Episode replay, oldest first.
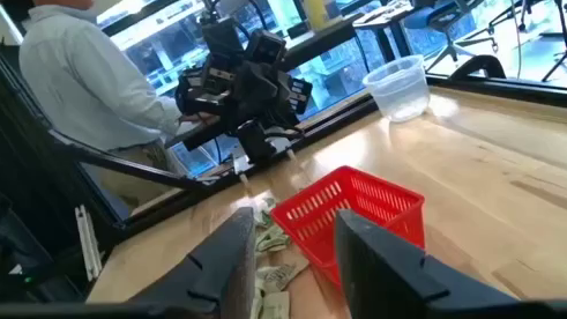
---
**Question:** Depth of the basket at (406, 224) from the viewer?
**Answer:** around 336 millimeters

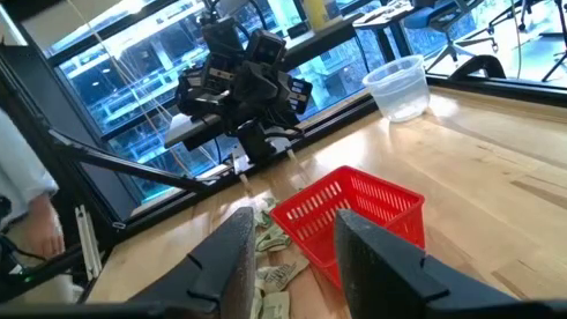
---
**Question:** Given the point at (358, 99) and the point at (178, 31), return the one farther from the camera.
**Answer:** the point at (178, 31)

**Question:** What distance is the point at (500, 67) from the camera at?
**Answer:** around 652 millimeters

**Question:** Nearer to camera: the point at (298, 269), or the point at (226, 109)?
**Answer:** the point at (298, 269)

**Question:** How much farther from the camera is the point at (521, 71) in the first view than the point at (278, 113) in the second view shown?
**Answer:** 1511 millimeters

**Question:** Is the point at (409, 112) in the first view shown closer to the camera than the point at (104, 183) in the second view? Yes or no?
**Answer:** yes

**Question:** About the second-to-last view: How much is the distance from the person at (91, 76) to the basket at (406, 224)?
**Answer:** around 789 millimeters

